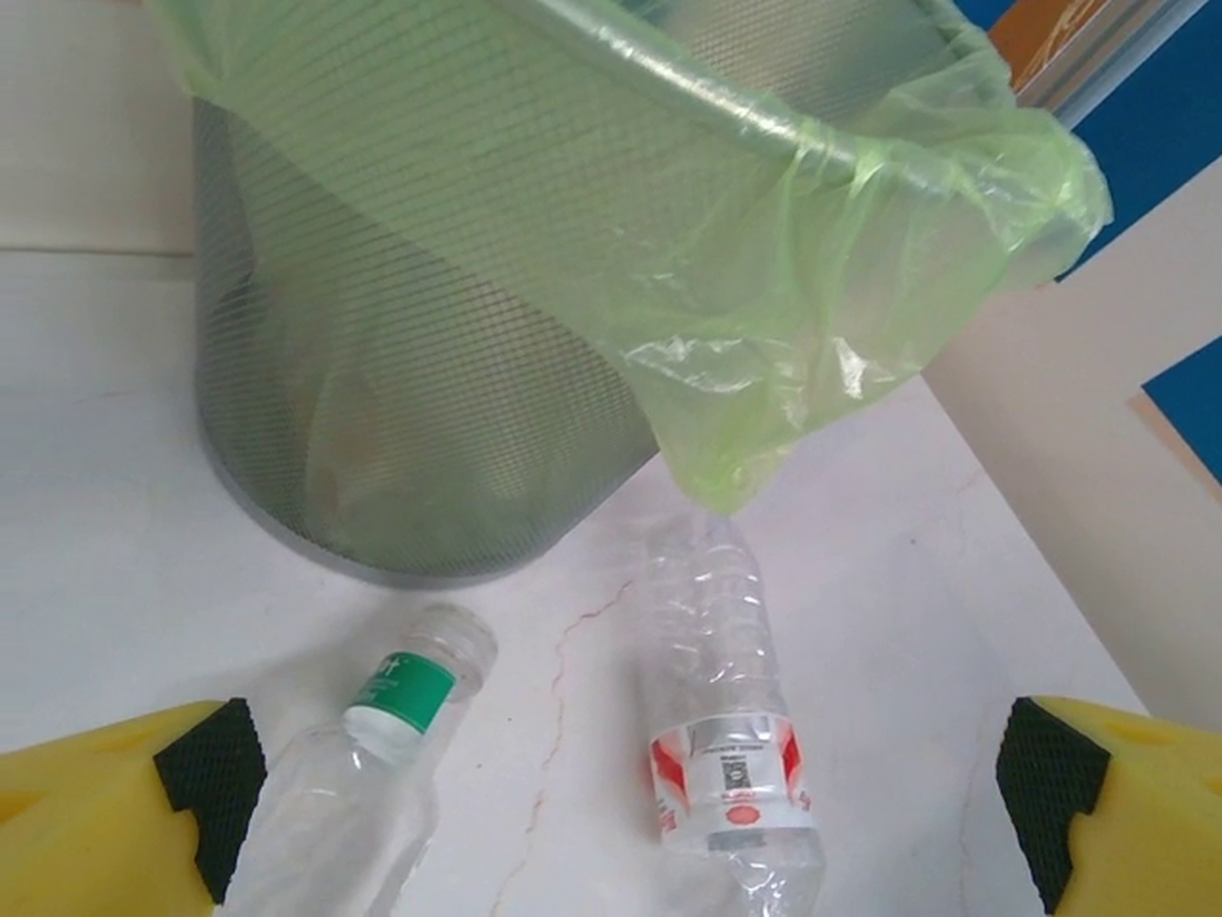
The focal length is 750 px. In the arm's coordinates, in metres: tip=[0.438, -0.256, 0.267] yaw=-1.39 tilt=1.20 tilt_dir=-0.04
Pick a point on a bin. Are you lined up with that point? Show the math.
Bin: at (384, 402)
Spot straight below the gripper: below the image
Error right in the image ≈ -0.029 m
Error up in the image ≈ 0.134 m
Image right, in the arm's axes = (cos(yaw), sin(yaw)) = (cos(-1.39), sin(-1.39)) = (0.180, -0.984)
Image up, in the arm's axes = (-sin(yaw), cos(yaw)) = (0.984, 0.180)
Move = error right · image right + error up · image up = -0.029 · (0.180, -0.984) + 0.134 · (0.984, 0.180) = (0.127, 0.053) m
Goal = tip + move = (0.438, -0.256) + (0.127, 0.053) = (0.565, -0.203) m
Distance to move = √(0.127² + 0.053²) = 0.138 m
Lined up (within 0.02 m)? 0.138 ≥ 0.02, so no
